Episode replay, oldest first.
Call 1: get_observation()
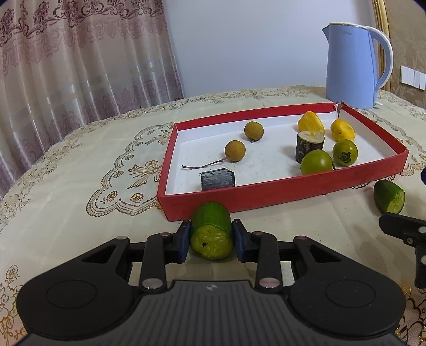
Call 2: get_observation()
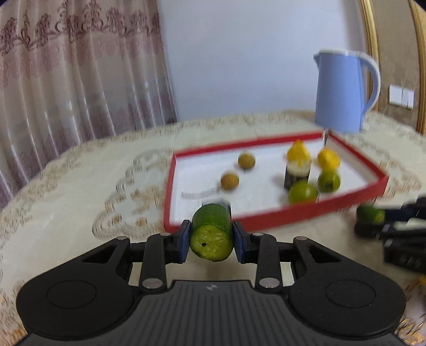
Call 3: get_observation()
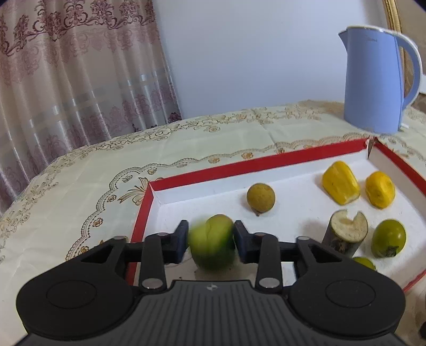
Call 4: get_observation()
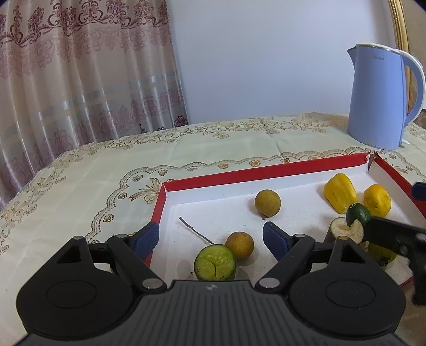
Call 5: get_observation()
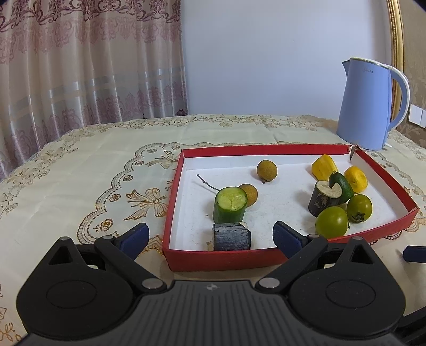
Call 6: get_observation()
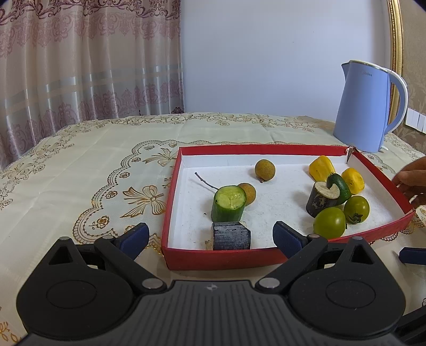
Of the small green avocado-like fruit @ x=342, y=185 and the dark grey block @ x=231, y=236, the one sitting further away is the small green avocado-like fruit.
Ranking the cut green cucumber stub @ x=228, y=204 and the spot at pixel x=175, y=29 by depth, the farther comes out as the spot at pixel x=175, y=29.
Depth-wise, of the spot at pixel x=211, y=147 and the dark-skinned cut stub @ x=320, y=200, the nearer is the dark-skinned cut stub @ x=320, y=200.
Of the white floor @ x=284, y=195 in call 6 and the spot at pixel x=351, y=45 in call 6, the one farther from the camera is the spot at pixel x=351, y=45 in call 6.
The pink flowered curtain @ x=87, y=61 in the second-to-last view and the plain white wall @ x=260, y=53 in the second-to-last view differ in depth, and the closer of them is the pink flowered curtain.
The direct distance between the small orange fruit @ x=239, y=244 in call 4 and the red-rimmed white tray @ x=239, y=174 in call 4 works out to 10 cm.
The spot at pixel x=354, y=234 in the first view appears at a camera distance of 14 cm.
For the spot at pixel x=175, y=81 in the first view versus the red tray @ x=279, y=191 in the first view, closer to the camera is the red tray @ x=279, y=191 in the first view.
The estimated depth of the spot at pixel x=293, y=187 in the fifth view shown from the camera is 26 cm.
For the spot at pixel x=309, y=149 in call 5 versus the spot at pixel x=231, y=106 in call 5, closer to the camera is the spot at pixel x=309, y=149 in call 5.
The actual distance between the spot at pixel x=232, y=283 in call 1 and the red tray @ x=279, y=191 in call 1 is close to 12 cm.
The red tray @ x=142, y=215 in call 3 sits 19 cm from the camera.
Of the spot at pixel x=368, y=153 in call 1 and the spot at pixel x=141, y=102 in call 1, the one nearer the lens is the spot at pixel x=368, y=153 in call 1.
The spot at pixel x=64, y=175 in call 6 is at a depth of 29 cm.
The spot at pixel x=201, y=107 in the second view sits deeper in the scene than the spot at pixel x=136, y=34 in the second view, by 35 cm.
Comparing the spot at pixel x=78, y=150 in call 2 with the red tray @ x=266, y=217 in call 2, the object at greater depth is the spot at pixel x=78, y=150 in call 2.
